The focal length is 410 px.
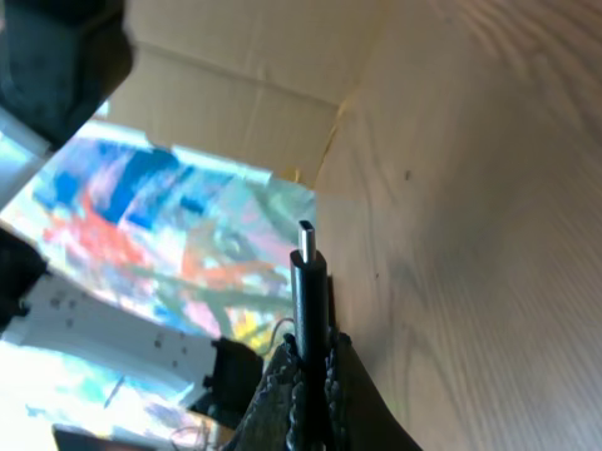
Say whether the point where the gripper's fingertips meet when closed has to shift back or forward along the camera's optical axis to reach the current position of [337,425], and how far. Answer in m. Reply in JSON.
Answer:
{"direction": "back", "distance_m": 0.032}

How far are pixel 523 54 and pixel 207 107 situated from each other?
2.205 ft

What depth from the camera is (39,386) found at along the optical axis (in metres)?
1.60

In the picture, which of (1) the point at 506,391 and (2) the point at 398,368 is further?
(2) the point at 398,368

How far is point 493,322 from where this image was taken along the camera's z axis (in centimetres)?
26.9

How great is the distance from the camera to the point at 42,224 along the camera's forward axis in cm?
106.9

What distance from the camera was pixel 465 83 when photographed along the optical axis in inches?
15.03

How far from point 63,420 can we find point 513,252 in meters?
2.06

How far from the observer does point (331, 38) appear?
76.5 cm

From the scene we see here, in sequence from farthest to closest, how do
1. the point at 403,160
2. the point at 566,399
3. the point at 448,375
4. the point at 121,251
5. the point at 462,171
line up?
the point at 121,251 → the point at 403,160 → the point at 462,171 → the point at 448,375 → the point at 566,399

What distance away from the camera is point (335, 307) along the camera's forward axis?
595mm

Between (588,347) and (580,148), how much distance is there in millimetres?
113

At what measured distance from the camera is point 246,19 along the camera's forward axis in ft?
2.47

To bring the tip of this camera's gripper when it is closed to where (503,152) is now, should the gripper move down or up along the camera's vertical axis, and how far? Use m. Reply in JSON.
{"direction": "up", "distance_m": 0.089}

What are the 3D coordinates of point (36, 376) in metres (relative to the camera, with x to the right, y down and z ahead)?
(-1.020, 0.584, 1.565)

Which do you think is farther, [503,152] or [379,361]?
[379,361]

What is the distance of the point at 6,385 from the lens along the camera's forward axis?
1.60 metres

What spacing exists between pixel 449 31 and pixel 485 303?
1.034 feet

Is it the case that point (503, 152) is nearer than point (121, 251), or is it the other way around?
point (503, 152)

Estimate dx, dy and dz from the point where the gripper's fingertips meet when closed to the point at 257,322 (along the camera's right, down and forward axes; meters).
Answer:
(-0.138, 0.276, 1.207)

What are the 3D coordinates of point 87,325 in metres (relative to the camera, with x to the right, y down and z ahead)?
(-0.204, 0.095, 0.387)

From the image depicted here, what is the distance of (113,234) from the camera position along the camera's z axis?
3.547ft

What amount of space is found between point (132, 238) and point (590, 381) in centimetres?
107.3

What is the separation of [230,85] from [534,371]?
758 millimetres

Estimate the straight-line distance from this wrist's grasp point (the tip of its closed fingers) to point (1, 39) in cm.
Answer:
21.6

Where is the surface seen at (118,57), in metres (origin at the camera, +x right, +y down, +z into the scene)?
(-0.108, -0.100, 0.239)

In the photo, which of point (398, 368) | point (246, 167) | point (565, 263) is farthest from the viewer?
point (246, 167)
